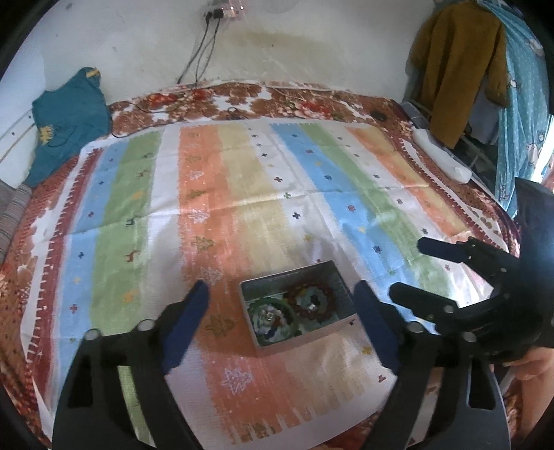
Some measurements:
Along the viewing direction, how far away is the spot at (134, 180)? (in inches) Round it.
17 in.

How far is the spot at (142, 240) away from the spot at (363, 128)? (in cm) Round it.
93 cm.

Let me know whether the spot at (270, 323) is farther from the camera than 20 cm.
Yes.

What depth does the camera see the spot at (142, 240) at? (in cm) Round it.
33 cm.

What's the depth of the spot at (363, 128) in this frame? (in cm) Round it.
84 cm.

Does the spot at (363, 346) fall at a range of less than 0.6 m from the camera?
Yes.

